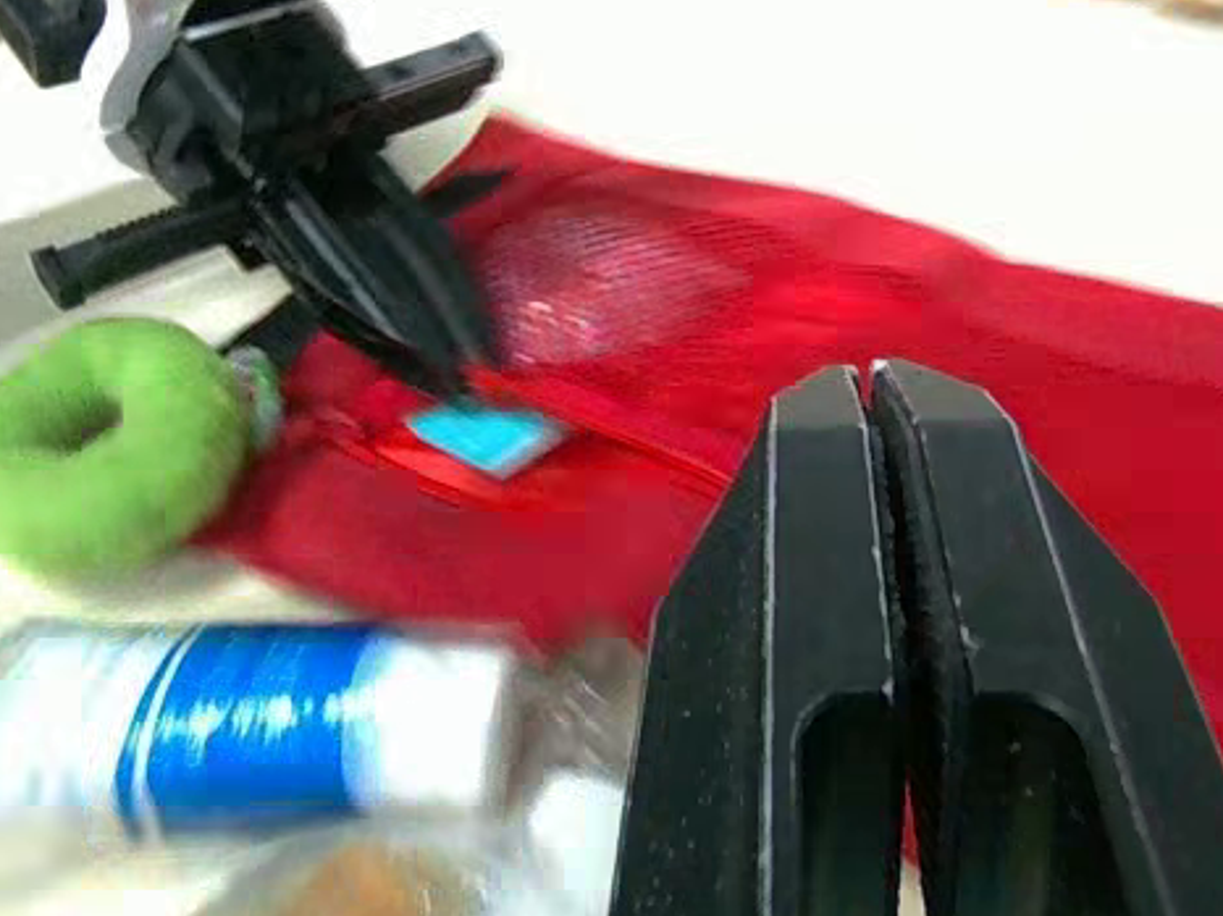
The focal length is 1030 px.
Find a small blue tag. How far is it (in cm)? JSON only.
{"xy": [484, 437], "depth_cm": 22.1}
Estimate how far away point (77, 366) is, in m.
0.21
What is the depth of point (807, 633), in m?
0.06
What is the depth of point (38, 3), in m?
0.22
